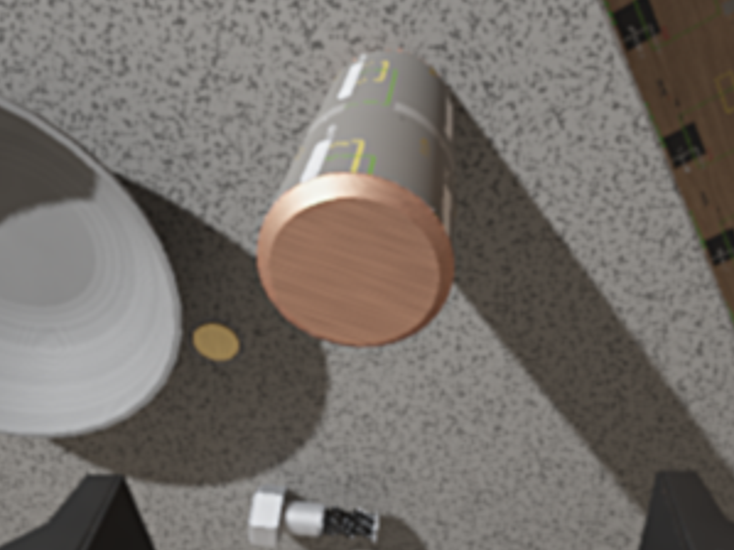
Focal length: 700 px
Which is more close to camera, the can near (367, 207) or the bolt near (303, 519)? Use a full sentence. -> Checking the can near (367, 207) against the bolt near (303, 519), the one with less depth is the can.
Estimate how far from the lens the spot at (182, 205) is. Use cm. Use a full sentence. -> The z-distance from the camera to the spot at (182, 205) is 33.7 centimeters.
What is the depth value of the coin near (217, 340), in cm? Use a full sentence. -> In camera coordinates, the coin near (217, 340) has a depth of 37.1 centimeters.
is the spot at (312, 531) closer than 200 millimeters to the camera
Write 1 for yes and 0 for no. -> 0
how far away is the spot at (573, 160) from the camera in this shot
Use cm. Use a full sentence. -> Relative to the camera, the spot at (573, 160) sits at a depth of 30.4 centimeters.
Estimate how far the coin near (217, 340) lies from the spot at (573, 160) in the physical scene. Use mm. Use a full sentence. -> The direct distance between the spot at (573, 160) and the coin near (217, 340) works out to 198 millimeters.
